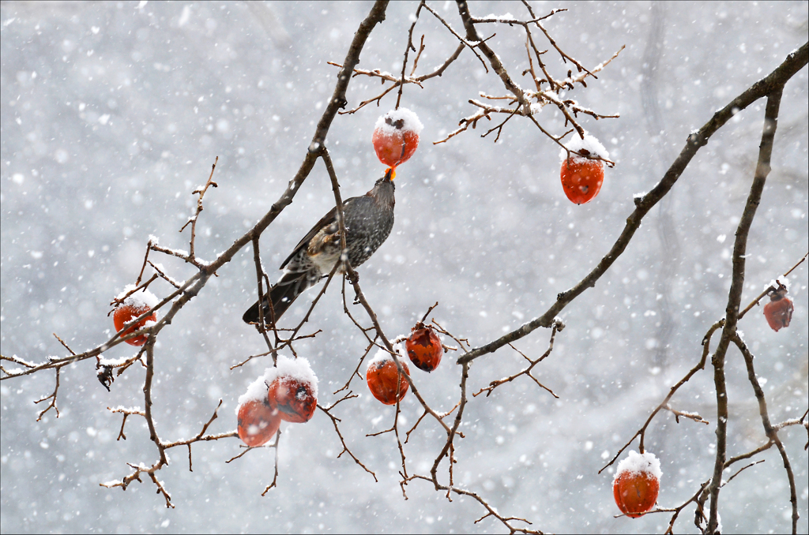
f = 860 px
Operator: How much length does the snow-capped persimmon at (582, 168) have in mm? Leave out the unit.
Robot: 73
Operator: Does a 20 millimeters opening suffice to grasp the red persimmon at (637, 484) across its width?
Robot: no
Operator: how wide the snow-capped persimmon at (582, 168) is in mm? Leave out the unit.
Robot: 44
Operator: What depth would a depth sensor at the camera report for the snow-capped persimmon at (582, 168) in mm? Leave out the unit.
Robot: 897
